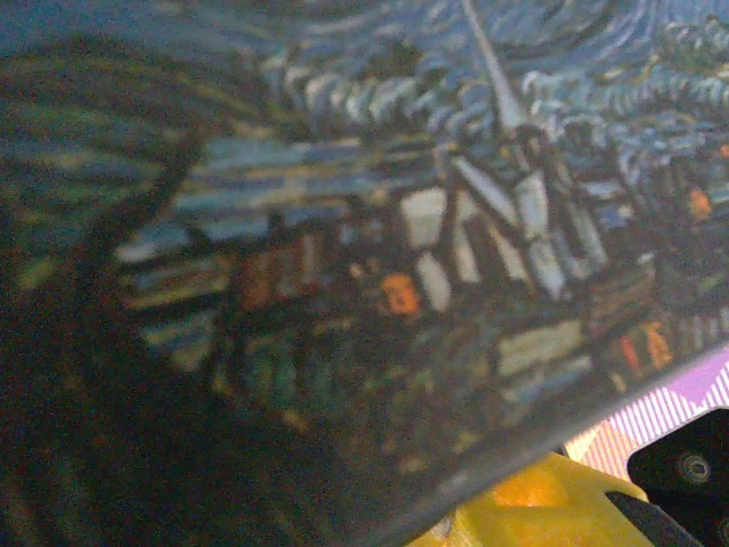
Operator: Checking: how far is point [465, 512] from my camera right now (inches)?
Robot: ~2.3 inches
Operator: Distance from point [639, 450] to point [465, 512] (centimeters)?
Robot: ~12.0 centimeters
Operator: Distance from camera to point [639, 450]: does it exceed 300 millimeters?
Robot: nope
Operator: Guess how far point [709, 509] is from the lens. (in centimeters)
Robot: ~12.7 centimeters
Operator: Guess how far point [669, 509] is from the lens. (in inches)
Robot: ~5.4 inches
